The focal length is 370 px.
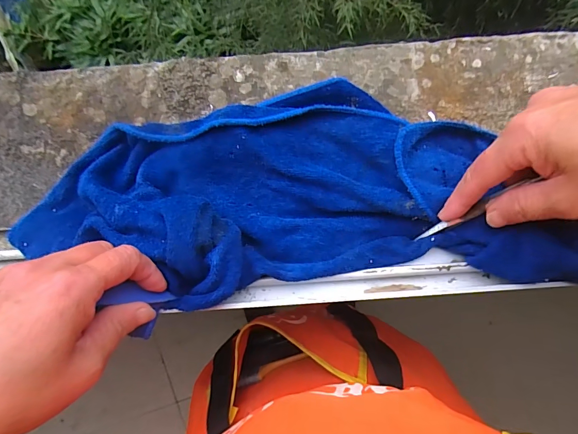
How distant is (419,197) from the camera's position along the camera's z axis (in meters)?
0.264

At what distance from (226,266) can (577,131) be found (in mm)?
200

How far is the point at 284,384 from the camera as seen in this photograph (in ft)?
1.235

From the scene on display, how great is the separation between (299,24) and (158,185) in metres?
2.407

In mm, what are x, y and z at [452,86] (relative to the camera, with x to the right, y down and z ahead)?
(129, -103, 290)

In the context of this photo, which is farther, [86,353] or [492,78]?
[492,78]

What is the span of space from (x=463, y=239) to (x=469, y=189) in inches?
1.74

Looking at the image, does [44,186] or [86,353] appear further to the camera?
[44,186]

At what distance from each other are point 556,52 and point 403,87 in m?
0.124

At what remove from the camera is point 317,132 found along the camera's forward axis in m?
0.282

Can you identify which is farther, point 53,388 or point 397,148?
point 397,148

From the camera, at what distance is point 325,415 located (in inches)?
8.57

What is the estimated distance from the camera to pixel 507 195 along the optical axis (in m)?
0.225

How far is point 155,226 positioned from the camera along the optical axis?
23.6cm

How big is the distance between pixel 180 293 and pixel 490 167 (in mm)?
211

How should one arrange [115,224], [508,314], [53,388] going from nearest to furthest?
[53,388], [115,224], [508,314]

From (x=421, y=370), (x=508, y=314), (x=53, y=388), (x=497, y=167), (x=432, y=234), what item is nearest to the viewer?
(x=53, y=388)

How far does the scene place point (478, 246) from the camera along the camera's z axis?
0.256 m

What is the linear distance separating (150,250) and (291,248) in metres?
0.098

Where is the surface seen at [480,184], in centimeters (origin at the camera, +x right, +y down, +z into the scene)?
(11.7, -2.0, 22.5)

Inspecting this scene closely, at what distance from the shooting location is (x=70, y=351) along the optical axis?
7.00 inches

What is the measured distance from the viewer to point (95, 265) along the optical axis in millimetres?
194

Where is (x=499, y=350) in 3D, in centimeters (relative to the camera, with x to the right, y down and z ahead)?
(75.9, 47.8, 132.8)
